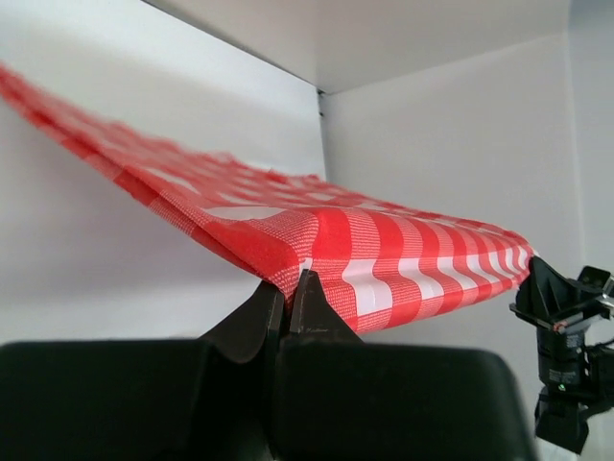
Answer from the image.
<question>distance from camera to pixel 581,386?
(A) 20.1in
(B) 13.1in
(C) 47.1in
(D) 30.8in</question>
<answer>A</answer>
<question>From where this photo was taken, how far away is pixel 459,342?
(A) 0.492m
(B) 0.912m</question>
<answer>B</answer>
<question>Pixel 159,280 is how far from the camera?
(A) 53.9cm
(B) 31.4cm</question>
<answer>A</answer>
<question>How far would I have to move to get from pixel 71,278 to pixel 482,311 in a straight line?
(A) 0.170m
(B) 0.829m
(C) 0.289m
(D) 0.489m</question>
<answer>B</answer>
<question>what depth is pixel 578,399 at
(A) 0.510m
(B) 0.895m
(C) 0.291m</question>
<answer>A</answer>
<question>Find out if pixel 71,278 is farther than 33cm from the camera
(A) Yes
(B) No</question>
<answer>A</answer>
